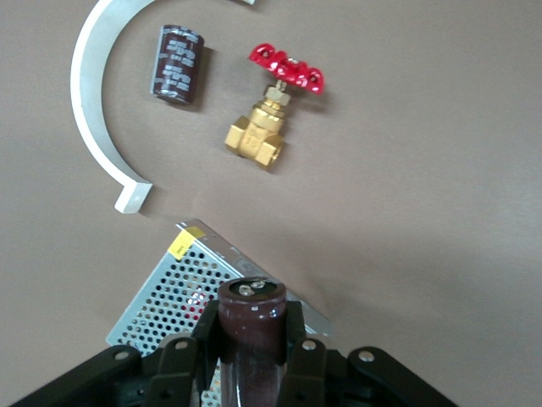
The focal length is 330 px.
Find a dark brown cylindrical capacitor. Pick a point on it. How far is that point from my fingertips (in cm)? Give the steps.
Where the fingertips would meet: pixel (253, 331), depth ≈ 16.4 cm
Dark brown cylindrical capacitor: pixel (179, 51), depth ≈ 21.7 cm
Forward = object depth − fingertip depth = 21.7 − 16.4 = 5.3 cm
Right of the fingertips ≈ -5.2 cm
Down from the fingertips ≈ -16.6 cm
Total distance = √(forward² + right² + down²) = √(5.3² + (-5.2)² + (-16.6)²) = 18.2 cm
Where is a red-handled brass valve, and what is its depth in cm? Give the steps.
Location: (255, 139)
Opposite edges: (242, 156), (293, 59)
Size in pixels = √((293 − 242)² + (156 − 59)²) = 110 px
Physical size ≈ 7.0 cm
Distance = focal length × physical size / size in pixels = 330 × 7.0 / 110 = 21.0 cm
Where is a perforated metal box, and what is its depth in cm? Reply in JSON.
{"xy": [200, 260], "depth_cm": 21.3}
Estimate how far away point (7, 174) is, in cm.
26.9
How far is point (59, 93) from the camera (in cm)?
25.9
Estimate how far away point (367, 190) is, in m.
0.235
